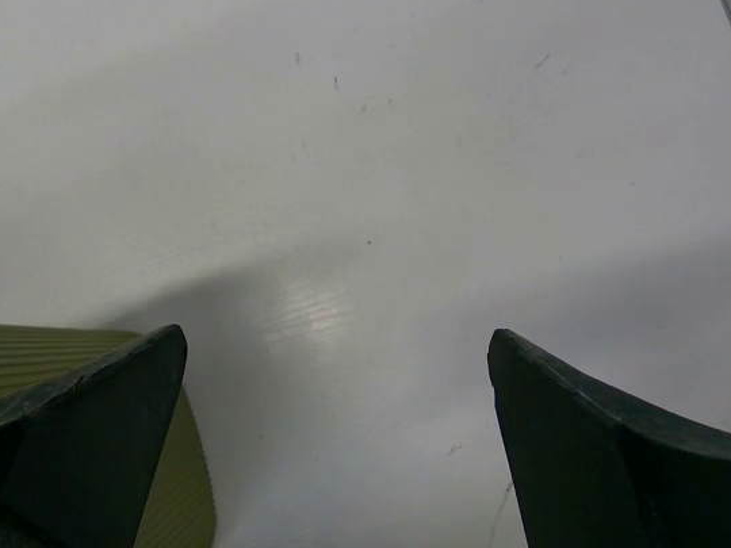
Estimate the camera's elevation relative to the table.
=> roughly 37.7 cm
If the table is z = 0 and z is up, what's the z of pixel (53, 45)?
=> roughly 0.0 cm
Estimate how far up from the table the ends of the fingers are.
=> roughly 22.9 cm
